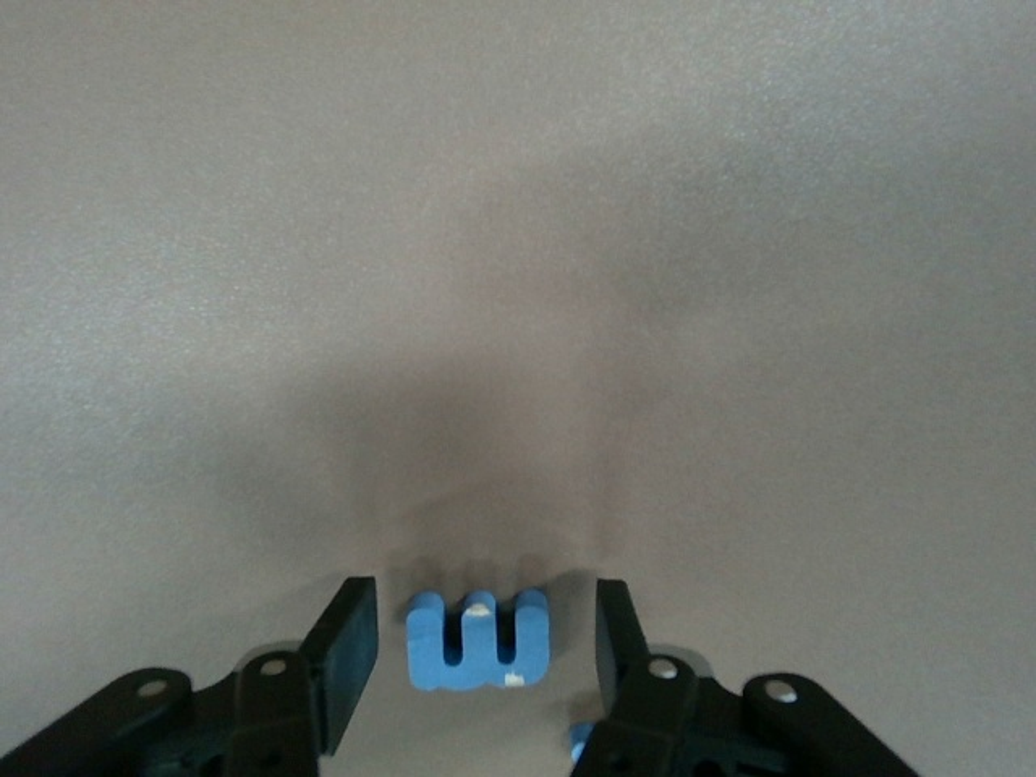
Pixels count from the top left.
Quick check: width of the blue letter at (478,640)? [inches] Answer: 1.0
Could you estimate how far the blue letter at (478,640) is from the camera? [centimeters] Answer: 16.0
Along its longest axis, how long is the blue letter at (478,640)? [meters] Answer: 0.036
